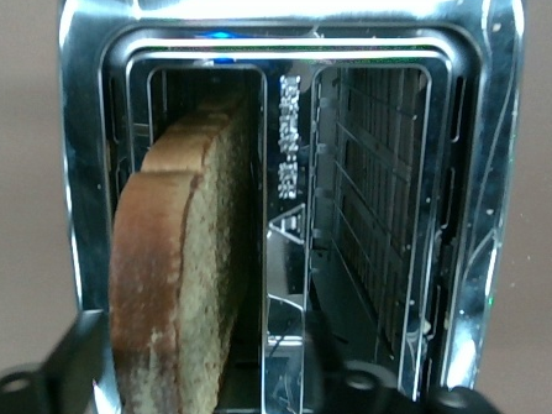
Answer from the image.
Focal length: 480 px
1. If the slice @ column 183, row 218 were packed so it is in the same image column as the toaster @ column 356, row 1, would that mean pushing it left?
No.
2. Suppose a robot must pull the slice @ column 183, row 218, not push it, so it ends up further off-centre in the image. Which side of the slice @ column 183, row 218 should the gripper hold, left or right?
Left.
3. Calling sorted(objects, key=lambda o: o.y) on pixel coordinates with y pointing down, which is last, the slice @ column 183, row 218 or the toaster @ column 356, row 1?
The slice.
4. In a Cartesian frame with y pointing up over the image, would subtracting the y of the toaster @ column 356, row 1 from the y of the slice @ column 183, row 218 give a negative or positive number?
Negative.
